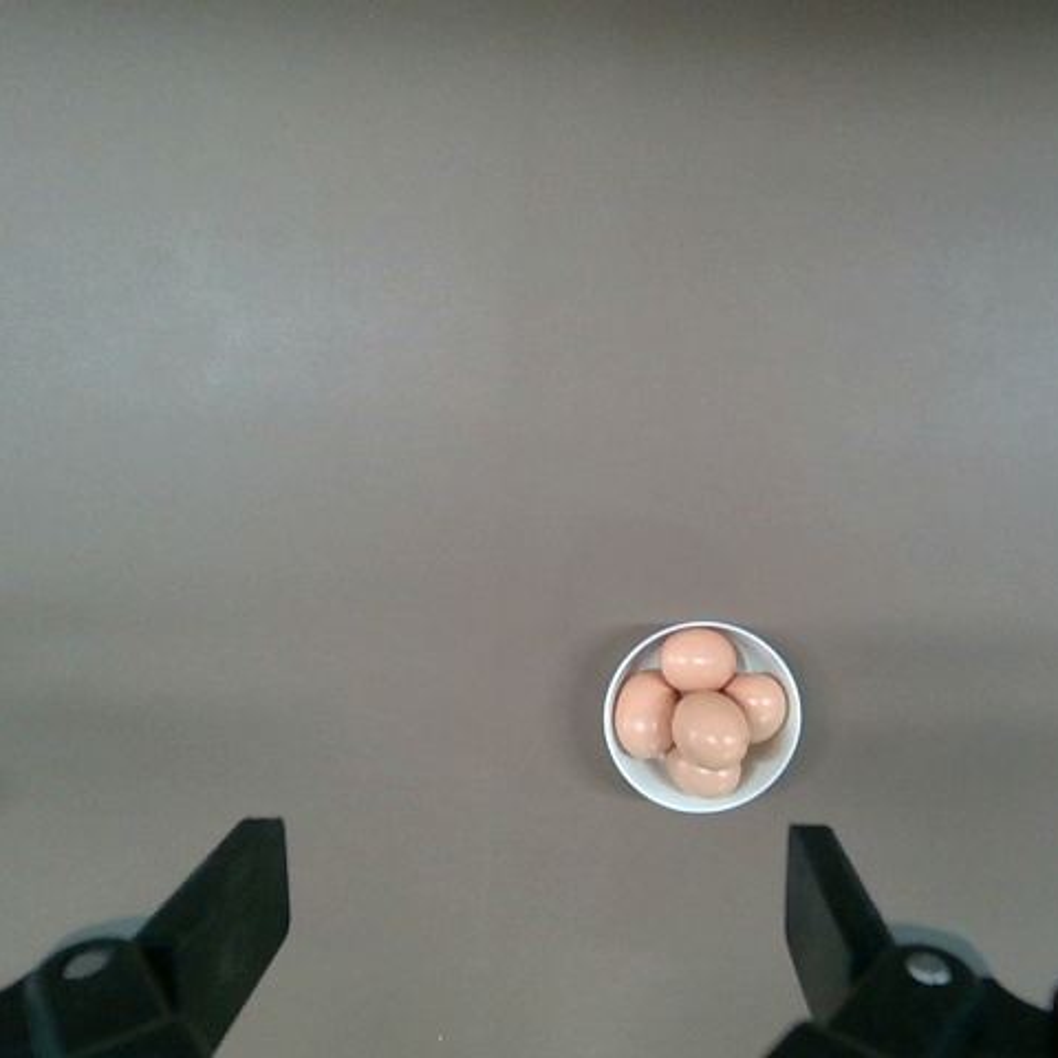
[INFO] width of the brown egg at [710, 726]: 44 mm
